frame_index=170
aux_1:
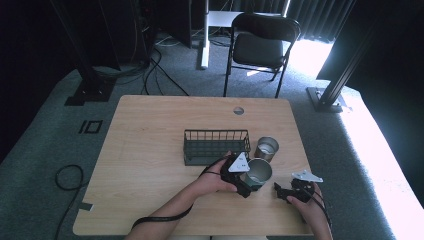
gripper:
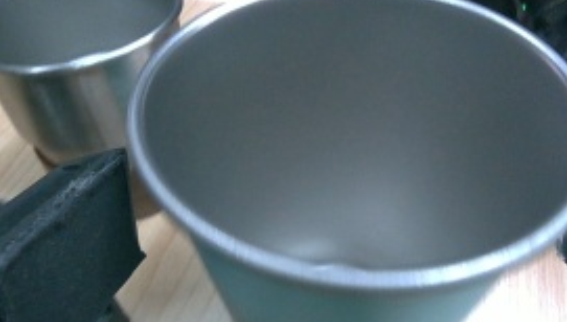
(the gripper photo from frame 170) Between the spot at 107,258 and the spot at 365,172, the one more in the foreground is the spot at 107,258.
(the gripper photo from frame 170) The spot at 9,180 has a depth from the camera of 22.6 centimetres.
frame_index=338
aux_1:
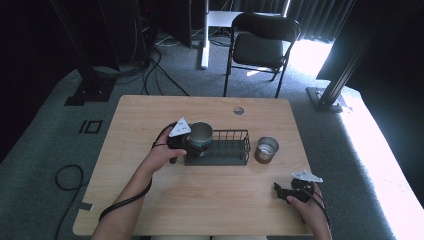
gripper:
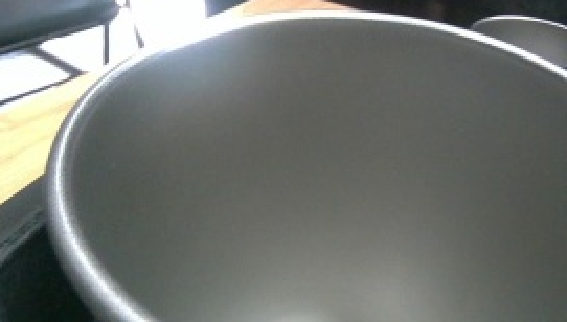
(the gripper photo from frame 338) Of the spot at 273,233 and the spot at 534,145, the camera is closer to the spot at 534,145.
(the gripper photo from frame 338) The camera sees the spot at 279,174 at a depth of 11.1 centimetres.
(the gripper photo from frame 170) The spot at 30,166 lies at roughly 23.3 centimetres from the camera.
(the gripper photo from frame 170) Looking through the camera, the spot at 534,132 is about 9.5 centimetres away.
